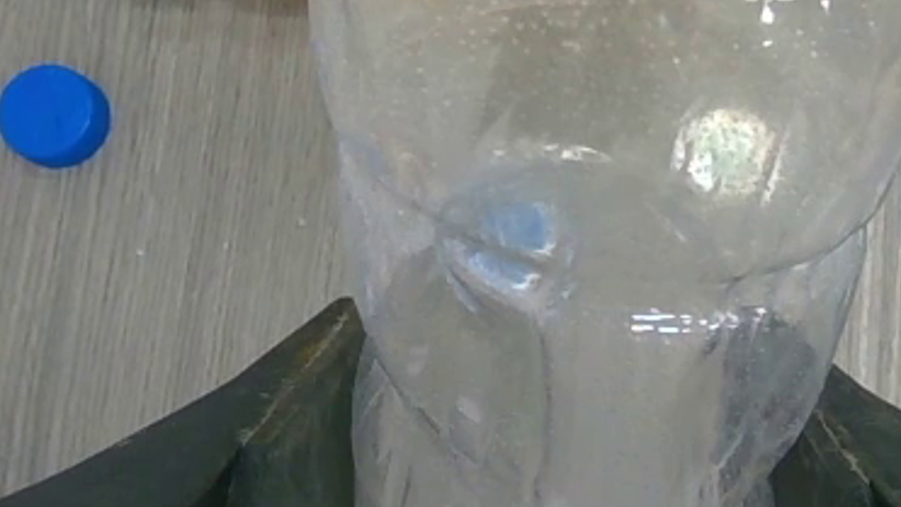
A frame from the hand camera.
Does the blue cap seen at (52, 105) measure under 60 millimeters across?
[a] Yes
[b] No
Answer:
a
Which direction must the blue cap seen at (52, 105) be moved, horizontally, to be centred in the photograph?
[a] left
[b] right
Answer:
b
